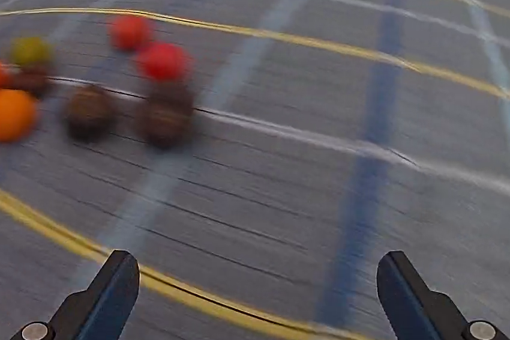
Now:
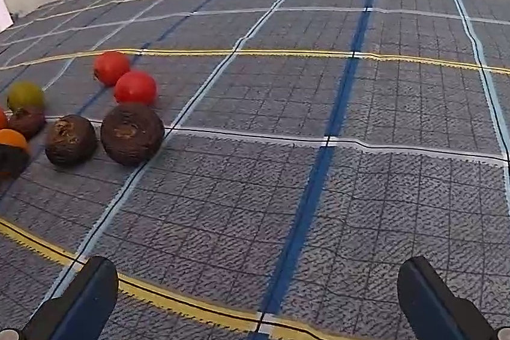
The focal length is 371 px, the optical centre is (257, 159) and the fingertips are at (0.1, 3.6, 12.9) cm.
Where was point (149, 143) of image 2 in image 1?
[183, 127]
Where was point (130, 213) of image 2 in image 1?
[161, 203]
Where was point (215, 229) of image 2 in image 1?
[258, 230]
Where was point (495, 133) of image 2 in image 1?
out of view
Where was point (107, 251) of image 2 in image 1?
[134, 244]
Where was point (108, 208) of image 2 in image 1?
[135, 194]
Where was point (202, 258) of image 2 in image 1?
[246, 260]
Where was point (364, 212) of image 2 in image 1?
[406, 228]
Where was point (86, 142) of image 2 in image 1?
[107, 115]
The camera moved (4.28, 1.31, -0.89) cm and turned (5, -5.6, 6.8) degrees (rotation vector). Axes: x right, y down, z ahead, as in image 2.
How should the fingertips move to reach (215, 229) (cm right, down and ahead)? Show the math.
In image 1: (258, 230)
Lens distortion: small
Corrected for the turn = (258, 230) rotated by (-5, 5.6, -6.8) degrees = (305, 262)
Shift in x = 305 - 215 = 90 px
Pixels from centre = 305 - 257 = 48 px
Depth = (focal length * move right - pixels from centre * move ahead) / shift = (371 * 4.28 - 48 * (-0.89)) / 90 = (1587.88 - (-42.72)) / 90 = 1630.6 / 90 = 18.1 cm
Right of the camera = (x - centre x) * depth / focal length = (215 - 257) * 18.1 / 371 = -2.0 cm
Down from the camera = (y - centre y) * depth / focal length = (229 - 159) * 18.1 / 371 = 3.4 cm
Offset = (right, down, depth) - fingertips = (-2.0, 3.4, 18.1) - (0.1, 3.6, 12.9) = (-2.1, -0.2, 5.2) cm
If I closed now, would that point be between the fingertips? no
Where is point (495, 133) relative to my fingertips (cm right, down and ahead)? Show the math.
In image 1: out of view, so can't triangulate
Estimated depth ~ 18.7 cm
Right of the camera ~ 14.2 cm
Down from the camera ~ -1.5 cm
Offset = (right, down, depth) - fingertips = (14.2, -1.5, 18.7) - (0.1, 3.6, 12.9) = (14.1, -5.1, 5.8) cm
If I closed now, would that point be between the fingertips? no
